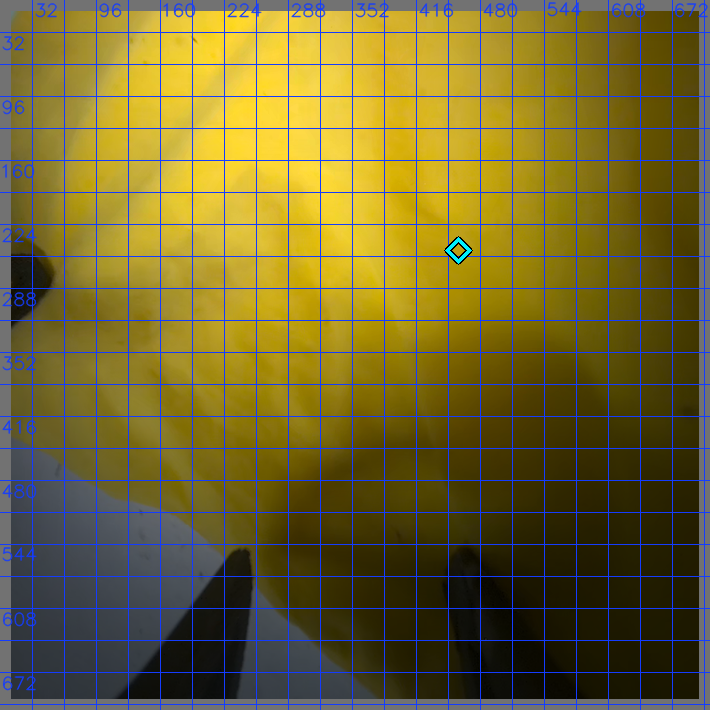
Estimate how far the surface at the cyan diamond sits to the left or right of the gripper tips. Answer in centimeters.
Right by 2.6 centimetres.

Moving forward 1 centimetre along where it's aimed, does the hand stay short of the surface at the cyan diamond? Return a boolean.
True

